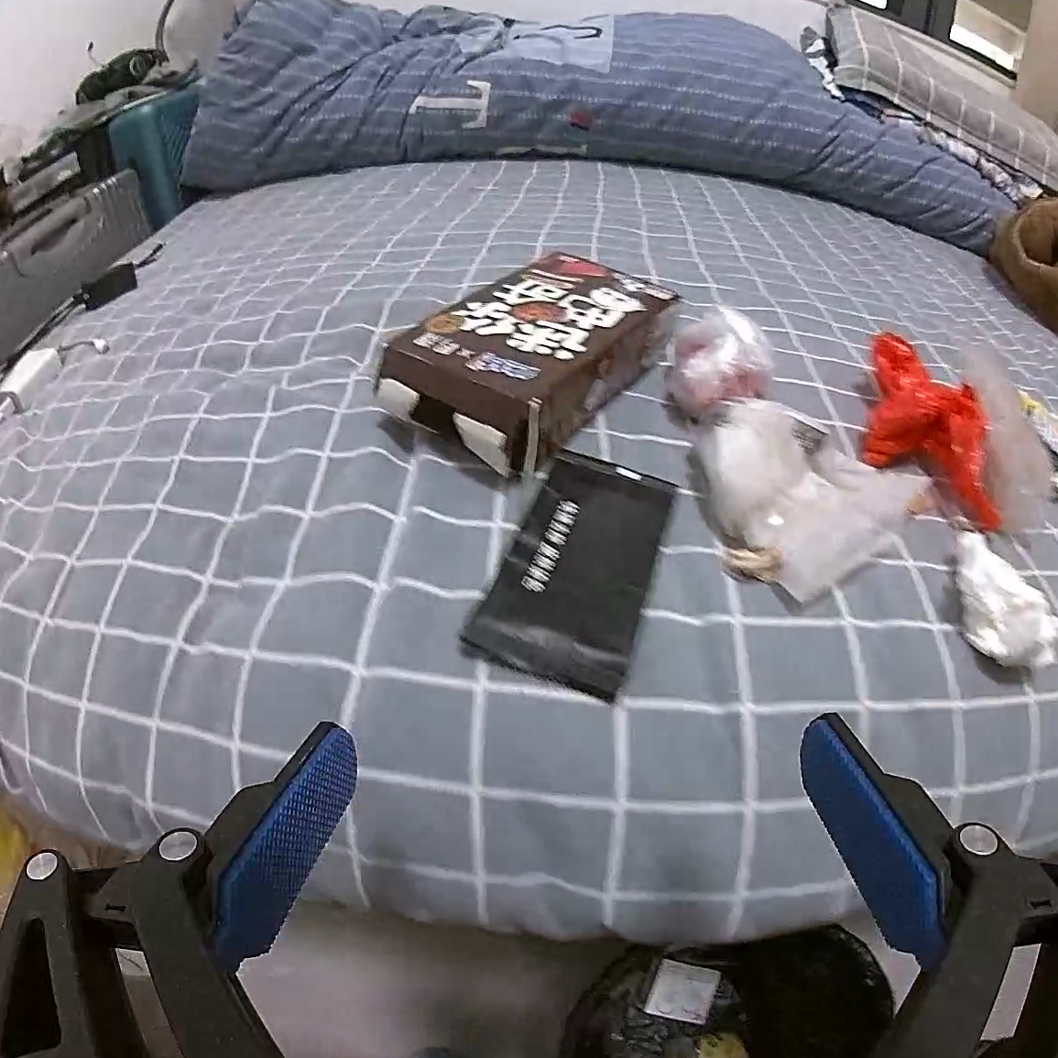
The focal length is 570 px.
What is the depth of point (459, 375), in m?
0.231
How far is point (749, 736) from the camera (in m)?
0.194
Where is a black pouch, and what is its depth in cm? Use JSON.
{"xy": [558, 613], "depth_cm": 21.1}
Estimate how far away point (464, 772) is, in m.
0.182
